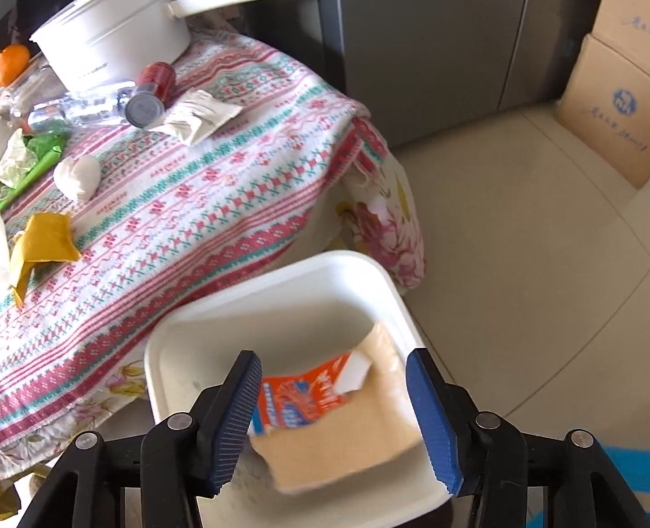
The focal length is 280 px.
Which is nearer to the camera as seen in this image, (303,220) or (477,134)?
(303,220)

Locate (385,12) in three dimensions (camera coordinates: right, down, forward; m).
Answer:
(0.085, -0.367, 0.343)

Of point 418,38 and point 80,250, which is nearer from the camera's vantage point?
point 80,250

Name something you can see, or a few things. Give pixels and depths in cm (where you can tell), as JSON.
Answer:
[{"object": "orange snack wrapper", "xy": [303, 400]}, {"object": "tan paper bag", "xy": [361, 440]}, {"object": "open bin", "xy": [285, 279], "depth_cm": 26.4}]

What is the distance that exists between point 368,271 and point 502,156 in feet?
1.927

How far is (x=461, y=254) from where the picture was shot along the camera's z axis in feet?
1.721

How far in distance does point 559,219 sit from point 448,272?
0.323 m

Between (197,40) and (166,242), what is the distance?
0.377 meters

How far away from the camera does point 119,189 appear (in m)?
0.274

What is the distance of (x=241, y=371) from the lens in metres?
0.100

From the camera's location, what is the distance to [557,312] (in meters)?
0.457

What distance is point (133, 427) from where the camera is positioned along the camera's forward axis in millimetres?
459

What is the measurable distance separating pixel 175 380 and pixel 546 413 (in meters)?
0.541

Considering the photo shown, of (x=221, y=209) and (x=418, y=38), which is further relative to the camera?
(x=418, y=38)

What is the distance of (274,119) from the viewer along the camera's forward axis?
0.277m

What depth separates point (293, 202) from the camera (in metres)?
0.243

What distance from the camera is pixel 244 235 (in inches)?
9.67

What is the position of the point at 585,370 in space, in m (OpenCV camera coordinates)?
(0.474, 0.196, 0.403)
